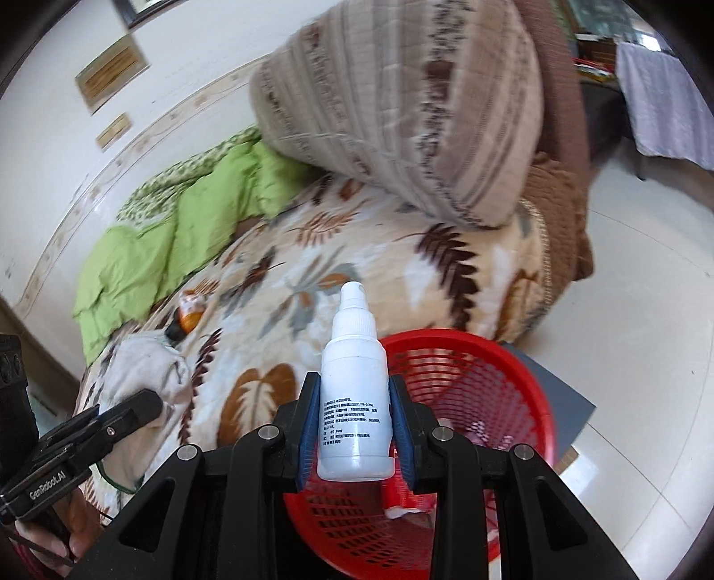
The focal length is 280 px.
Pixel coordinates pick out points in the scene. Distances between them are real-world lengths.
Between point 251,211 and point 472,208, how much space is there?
717mm

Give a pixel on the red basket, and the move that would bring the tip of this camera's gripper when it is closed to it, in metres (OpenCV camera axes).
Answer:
[482,388], offset (0.119, 0.038, 0.096)

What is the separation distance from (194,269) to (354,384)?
2.661 ft

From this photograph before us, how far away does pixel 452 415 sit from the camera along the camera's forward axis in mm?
269

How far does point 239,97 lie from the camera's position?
81.7cm

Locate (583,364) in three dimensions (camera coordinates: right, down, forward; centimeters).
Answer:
(55.8, 13.7, 47.6)

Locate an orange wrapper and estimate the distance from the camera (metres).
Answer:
(190, 312), 0.461 metres

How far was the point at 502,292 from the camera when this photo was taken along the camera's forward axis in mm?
299

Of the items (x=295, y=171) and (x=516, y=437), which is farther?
(x=295, y=171)

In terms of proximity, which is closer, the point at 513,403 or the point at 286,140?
the point at 513,403

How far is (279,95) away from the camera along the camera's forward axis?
458 millimetres

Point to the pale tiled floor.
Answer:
[625, 312]

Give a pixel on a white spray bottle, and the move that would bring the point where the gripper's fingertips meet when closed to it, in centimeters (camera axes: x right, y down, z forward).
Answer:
[354, 393], offset (0.0, -0.4, -2.8)

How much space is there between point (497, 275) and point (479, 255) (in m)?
0.032

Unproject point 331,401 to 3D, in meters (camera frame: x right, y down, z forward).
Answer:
(-0.008, 0.036, 0.102)

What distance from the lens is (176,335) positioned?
0.461 meters

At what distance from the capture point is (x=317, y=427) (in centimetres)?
9.9

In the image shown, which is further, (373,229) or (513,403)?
(373,229)

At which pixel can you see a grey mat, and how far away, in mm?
[562,401], 268 mm

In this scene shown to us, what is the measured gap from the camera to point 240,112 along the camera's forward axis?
855mm

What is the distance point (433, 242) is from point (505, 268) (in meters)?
0.095

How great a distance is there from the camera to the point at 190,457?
0.200 ft
